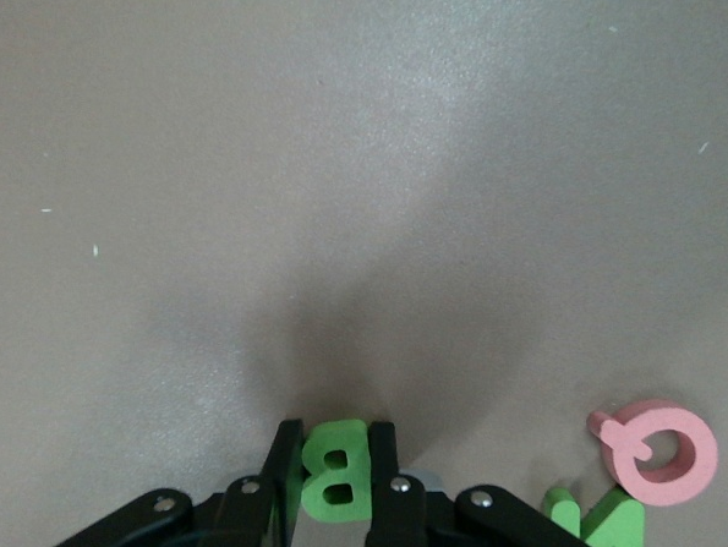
In the real scene, the surface at (282, 204) and the green letter at (609, 523) are separated by 14.7 centimetres, point to point.
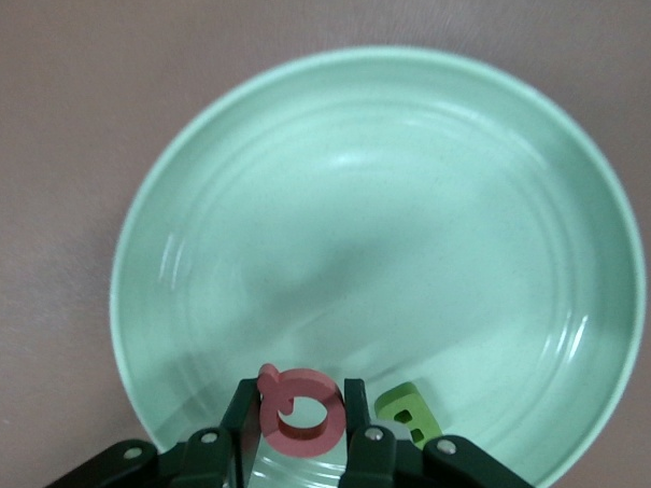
In the real scene, the surface at (240, 242) and the pink-red letter at (274, 412) are separated by 6.6 centimetres, point to point.
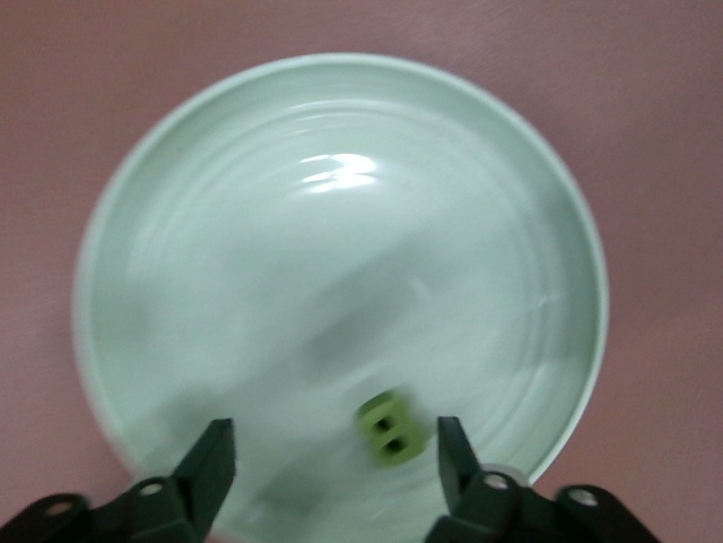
In the real scene, the small green letter at (384, 427) and the surface at (696, 139) are separated by 17.8 centimetres, point to point.
